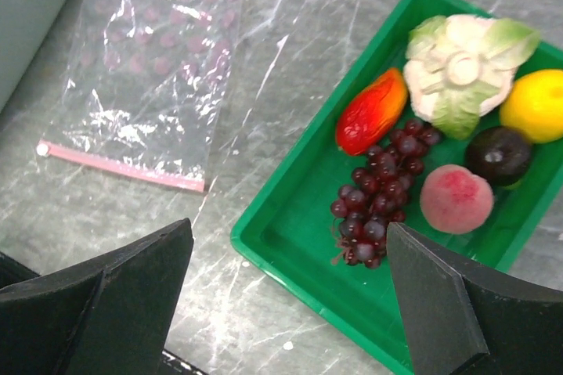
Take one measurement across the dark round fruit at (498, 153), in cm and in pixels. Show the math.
True size ≈ 6.0 cm
Opposite edges: (474, 138), (526, 171)
Apparent size = sqrt((526 - 474)^2 + (171 - 138)^2) = 62 px
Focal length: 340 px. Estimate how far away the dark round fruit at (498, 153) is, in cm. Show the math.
Distance = focal length * true size / apparent size = 340 * 6.0 / 62 = 32.9 cm
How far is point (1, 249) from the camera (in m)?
0.458
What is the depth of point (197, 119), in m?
0.457
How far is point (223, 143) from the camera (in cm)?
44.7
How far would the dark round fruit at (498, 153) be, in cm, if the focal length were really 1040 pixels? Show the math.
Distance = focal length * true size / apparent size = 1040 * 6.0 / 62 = 100.6 cm
